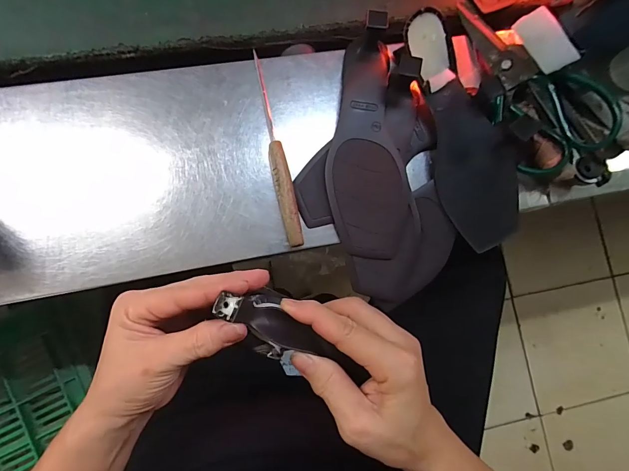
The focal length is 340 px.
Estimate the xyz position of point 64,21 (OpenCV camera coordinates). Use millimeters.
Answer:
(-256, -219, 352)

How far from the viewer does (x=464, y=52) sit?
0.376 meters

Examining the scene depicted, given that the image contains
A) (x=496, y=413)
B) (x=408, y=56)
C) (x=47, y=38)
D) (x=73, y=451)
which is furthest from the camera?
(x=496, y=413)

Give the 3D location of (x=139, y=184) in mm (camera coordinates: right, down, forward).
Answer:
(-164, -48, 322)

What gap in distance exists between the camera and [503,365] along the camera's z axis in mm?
1240

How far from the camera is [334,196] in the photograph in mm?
332

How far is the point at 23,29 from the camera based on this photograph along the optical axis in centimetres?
34.7

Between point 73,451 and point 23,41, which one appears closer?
point 73,451

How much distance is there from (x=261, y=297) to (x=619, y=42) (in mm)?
480

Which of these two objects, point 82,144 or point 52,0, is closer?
point 82,144

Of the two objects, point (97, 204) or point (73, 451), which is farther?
point (97, 204)

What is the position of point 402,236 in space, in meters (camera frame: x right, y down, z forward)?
(0.087, 0.001, 0.341)

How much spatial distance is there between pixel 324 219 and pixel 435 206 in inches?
4.46

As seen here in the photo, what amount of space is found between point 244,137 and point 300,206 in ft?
0.290

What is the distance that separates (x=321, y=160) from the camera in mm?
338

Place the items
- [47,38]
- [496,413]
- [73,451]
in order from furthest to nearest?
[496,413]
[47,38]
[73,451]

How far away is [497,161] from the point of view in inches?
13.53

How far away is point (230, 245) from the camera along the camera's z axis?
0.327m

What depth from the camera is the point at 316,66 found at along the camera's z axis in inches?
13.95

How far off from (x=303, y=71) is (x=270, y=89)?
40 mm

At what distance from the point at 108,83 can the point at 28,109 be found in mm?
74

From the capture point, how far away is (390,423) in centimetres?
21.6

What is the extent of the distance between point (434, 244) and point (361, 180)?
99 millimetres
